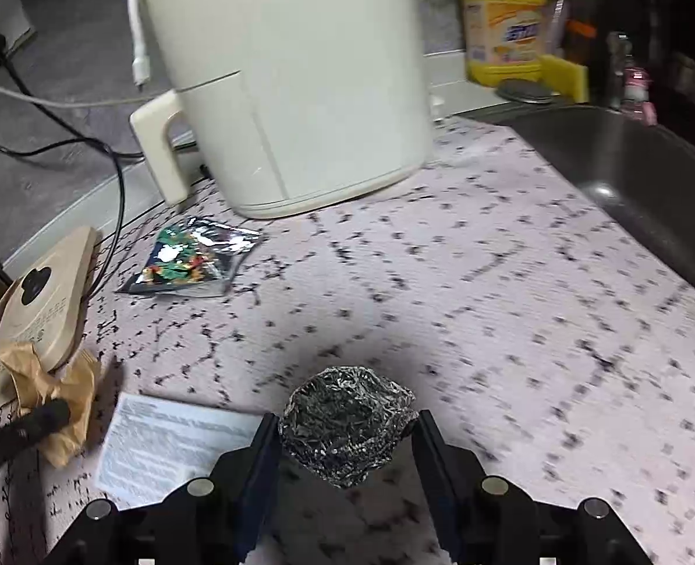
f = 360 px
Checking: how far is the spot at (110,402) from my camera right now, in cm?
21.2 centimetres

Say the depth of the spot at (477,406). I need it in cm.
16.6 centimetres

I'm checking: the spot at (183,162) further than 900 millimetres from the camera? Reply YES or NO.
NO

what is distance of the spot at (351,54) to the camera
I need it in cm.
20.5 centimetres

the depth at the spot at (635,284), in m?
0.186 metres

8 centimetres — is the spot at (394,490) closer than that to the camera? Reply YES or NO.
NO

